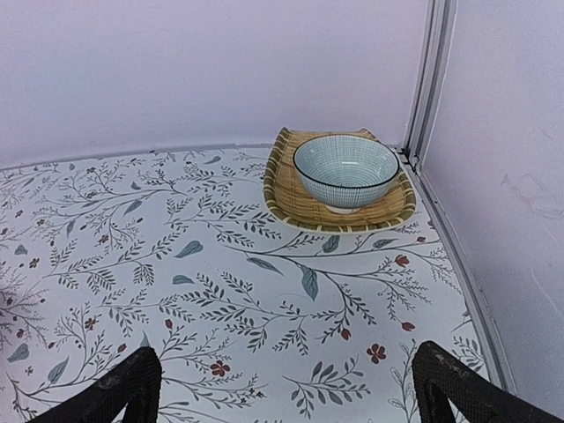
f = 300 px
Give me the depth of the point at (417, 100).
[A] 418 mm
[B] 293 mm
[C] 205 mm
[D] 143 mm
A
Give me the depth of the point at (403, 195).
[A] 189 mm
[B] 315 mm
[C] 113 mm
B
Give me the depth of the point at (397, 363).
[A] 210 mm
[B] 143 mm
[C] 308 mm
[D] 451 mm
A
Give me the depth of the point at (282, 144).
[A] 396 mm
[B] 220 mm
A
